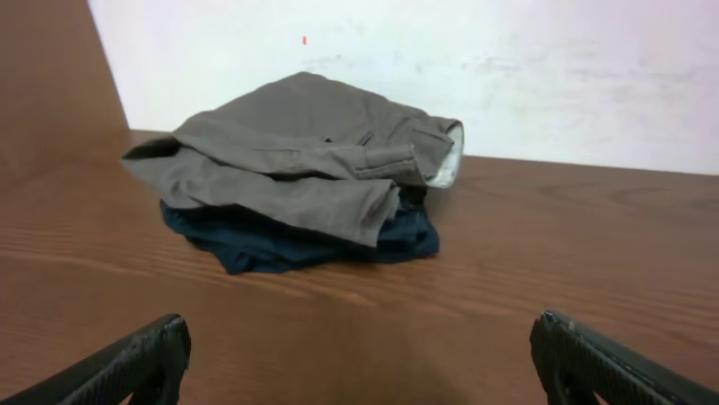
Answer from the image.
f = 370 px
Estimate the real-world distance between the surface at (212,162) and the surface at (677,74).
61.6 cm
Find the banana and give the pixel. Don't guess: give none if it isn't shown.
none
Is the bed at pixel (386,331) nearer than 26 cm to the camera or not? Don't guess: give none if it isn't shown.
none
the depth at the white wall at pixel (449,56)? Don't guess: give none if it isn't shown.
53.3 cm
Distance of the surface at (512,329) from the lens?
30.2 cm
